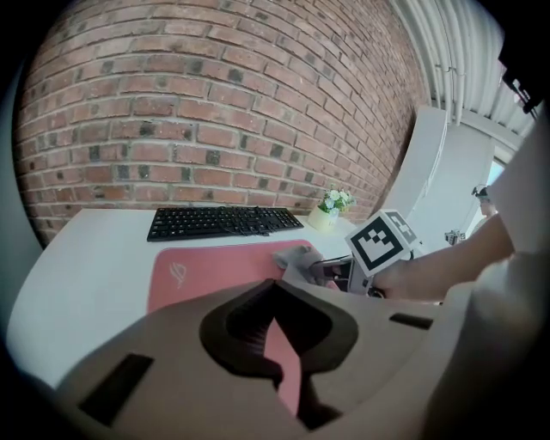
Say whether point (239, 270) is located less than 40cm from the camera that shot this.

Yes

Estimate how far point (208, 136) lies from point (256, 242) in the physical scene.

Best guess: 31.3cm.

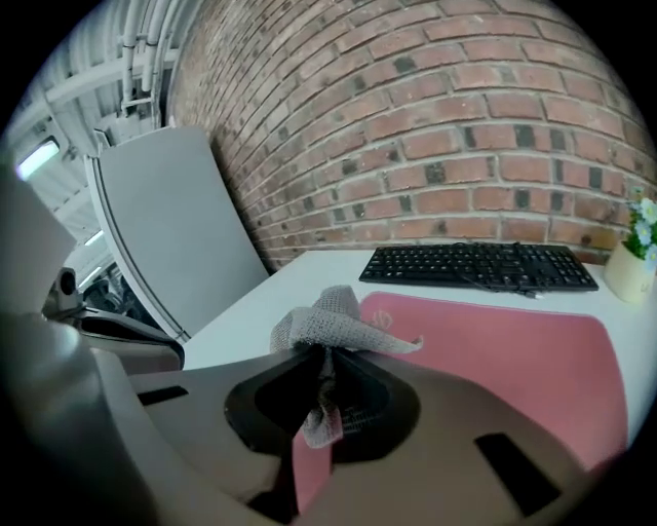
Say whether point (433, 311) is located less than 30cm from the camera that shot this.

Yes

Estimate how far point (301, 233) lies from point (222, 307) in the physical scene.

Best guess: 48.9cm.

